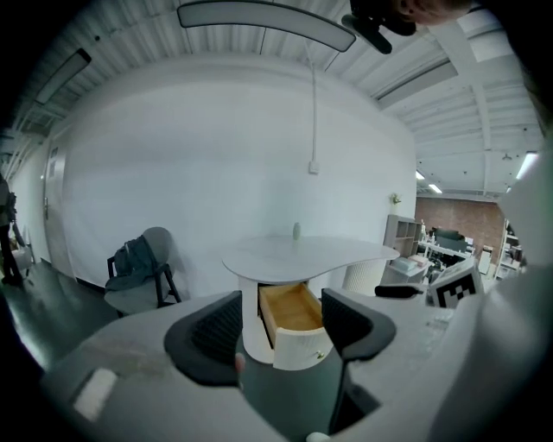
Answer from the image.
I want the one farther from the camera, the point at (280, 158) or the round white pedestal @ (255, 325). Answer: the point at (280, 158)
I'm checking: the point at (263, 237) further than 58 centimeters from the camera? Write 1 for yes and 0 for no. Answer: 1
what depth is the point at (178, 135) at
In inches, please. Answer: around 28.0 inches
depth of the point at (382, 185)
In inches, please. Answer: around 48.0 inches
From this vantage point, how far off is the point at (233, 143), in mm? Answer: around 827 millimeters
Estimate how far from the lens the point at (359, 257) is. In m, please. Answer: around 0.643 meters
